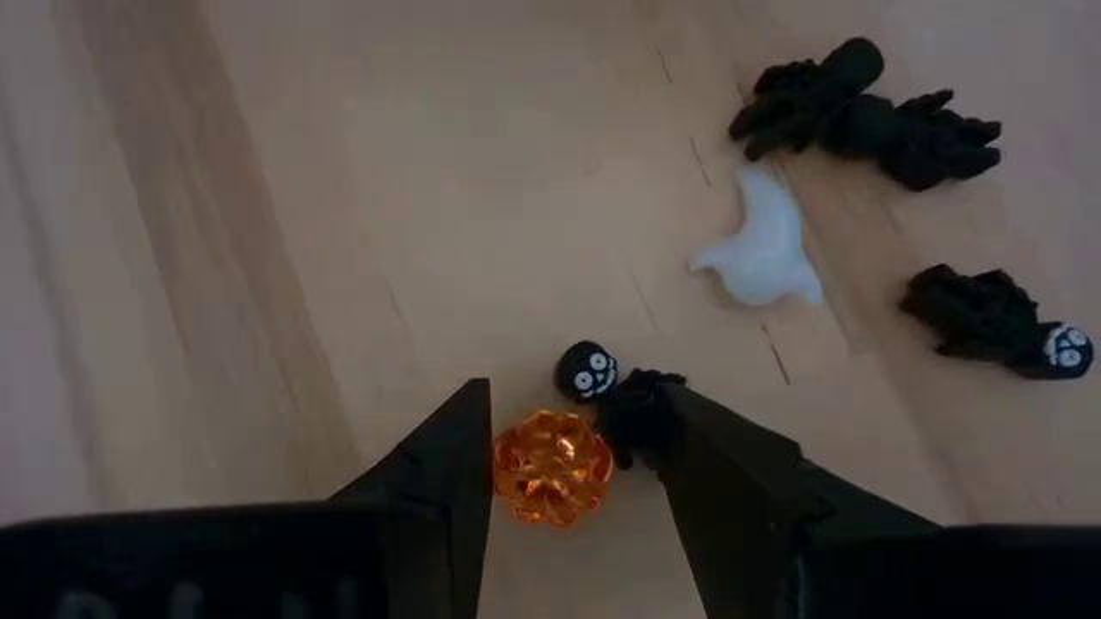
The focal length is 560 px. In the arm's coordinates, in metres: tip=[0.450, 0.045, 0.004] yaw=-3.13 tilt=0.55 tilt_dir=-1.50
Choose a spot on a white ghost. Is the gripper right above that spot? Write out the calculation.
White ghost: pixel (762, 265)
Where the gripper would land: (606, 412)
Error right in the picture: about 0.032 m
Error up in the picture: about 0.028 m
Picture right, in the arm's axes = (cos(yaw), sin(yaw)) = (cos(-3.13), sin(-3.13)) = (-1.000, -0.012)
Picture up, in the arm's axes = (-sin(yaw), cos(yaw)) = (0.012, -1.000)
Move = error right * picture right + error up * picture up = 0.032 * (-1.000, -0.012) + 0.028 * (0.012, -1.000) = (-0.032, -0.028) m
Target = tip + move = (0.450, 0.045) + (-0.032, -0.028) = (0.418, 0.017) m
Length of the move = sqrt((-0.032)^2 + (-0.028)^2) = 0.043 m
Lined up (within 0.02 m)? 0.043 >= 0.02, so no
